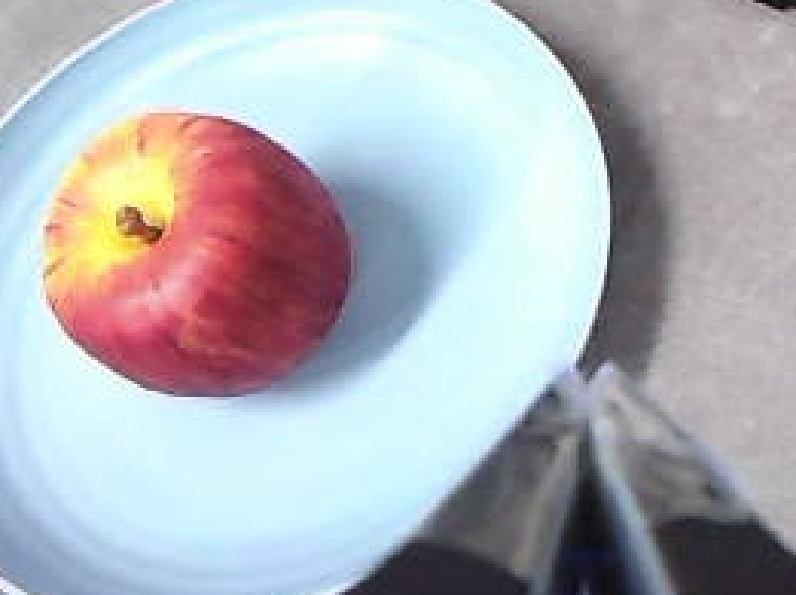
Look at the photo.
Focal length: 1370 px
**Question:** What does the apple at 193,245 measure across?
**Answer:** about 75 mm

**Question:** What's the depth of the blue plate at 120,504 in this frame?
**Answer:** about 363 mm

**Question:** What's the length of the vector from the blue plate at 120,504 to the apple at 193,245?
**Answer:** about 84 mm

